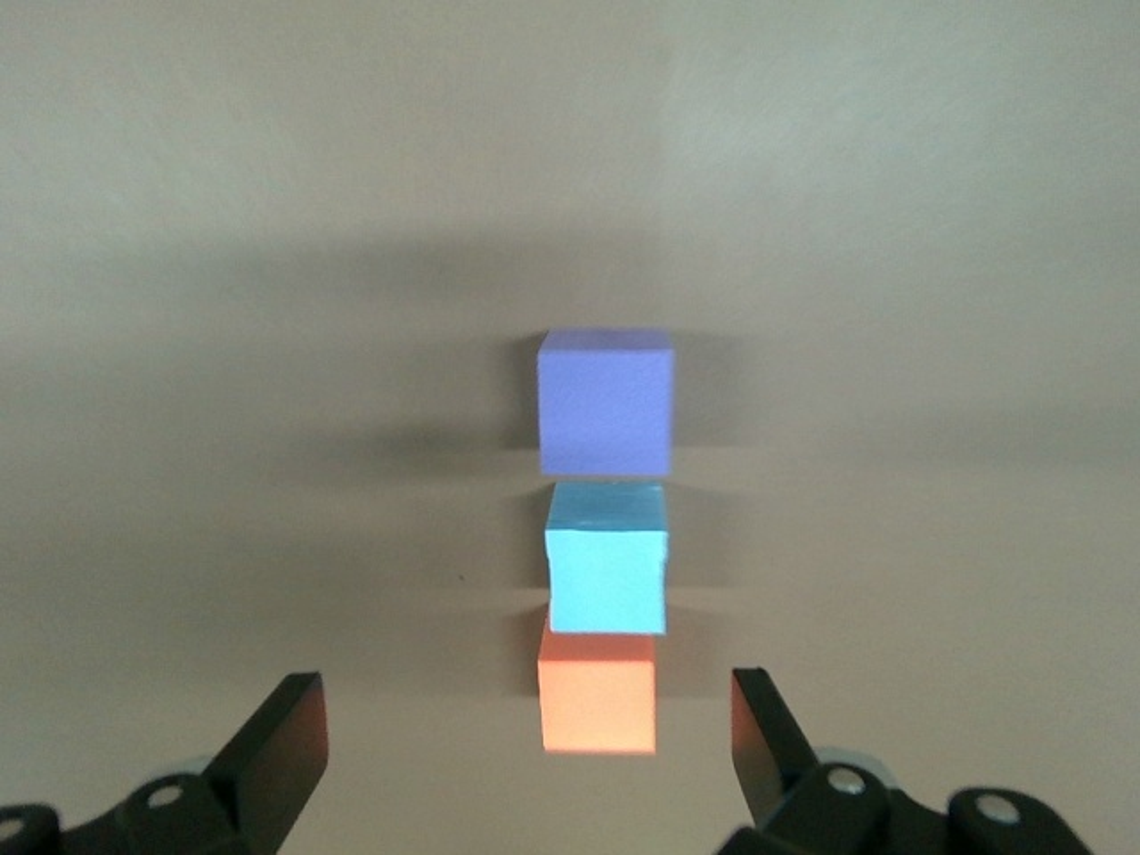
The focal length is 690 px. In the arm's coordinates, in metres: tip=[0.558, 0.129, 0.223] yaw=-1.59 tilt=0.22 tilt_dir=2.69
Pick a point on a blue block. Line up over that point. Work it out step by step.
Blue block: at (608, 558)
Where the gripper would land: (580, 448)
Offset right in the picture ≈ 0.013 m
Offset up in the picture ≈ -0.058 m
Picture right, in the arm's axes = (cos(yaw), sin(yaw)) = (cos(-1.59), sin(-1.59)) = (-0.019, -1.000)
Picture up, in the arm's axes = (-sin(yaw), cos(yaw)) = (1.000, -0.019)
Move = offset right × picture right + offset up × picture up = 0.013 × (-0.019, -1.000) + (-0.058) × (1.000, -0.019) = (-0.058, -0.012) m
Target = tip + move = (0.558, 0.129) + (-0.058, -0.012) = (0.500, 0.117) m
Distance to move = √((-0.058)² + (-0.012)²) = 0.059 m
Lined up to begin with (within 0.02 m)? 0.059 ≥ 0.02, so no
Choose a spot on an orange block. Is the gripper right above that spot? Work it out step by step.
Orange block: at (597, 704)
Where the gripper would land: (580, 448)
Offset right in the picture ≈ 0.008 m
Offset up in the picture ≈ -0.147 m
Picture right, in the arm's axes = (cos(yaw), sin(yaw)) = (cos(-1.59), sin(-1.59)) = (-0.019, -1.000)
Picture up, in the arm's axes = (-sin(yaw), cos(yaw)) = (1.000, -0.019)
Move = offset right × picture right + offset up × picture up = 0.008 × (-0.019, -1.000) + (-0.147) × (1.000, -0.019) = (-0.147, -0.005) m
Target = tip + move = (0.558, 0.129) + (-0.147, -0.005) = (0.411, 0.124) m
Distance to move = √((-0.147)² + (-0.005)²) = 0.147 m
Lined up (within 0.02 m)? 0.147 ≥ 0.02, so no
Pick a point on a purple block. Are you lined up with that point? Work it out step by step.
Purple block: at (608, 401)
Where the gripper would land: (580, 448)
Offset right in the picture ≈ 0.013 m
Offset up in the picture ≈ 0.023 m
Picture right, in the arm's axes = (cos(yaw), sin(yaw)) = (cos(-1.59), sin(-1.59)) = (-0.019, -1.000)
Picture up, in the arm's axes = (-sin(yaw), cos(yaw)) = (1.000, -0.019)
Move = offset right × picture right + offset up × picture up = 0.013 × (-0.019, -1.000) + 0.023 × (1.000, -0.019) = (0.023, -0.013) m
Target = tip + move = (0.558, 0.129) + (0.023, -0.013) = (0.581, 0.116) m
Distance to move = √(0.023² + (-0.013)²) = 0.026 m
Lined up (within 0.02 m)? 0.026 ≥ 0.02, so no
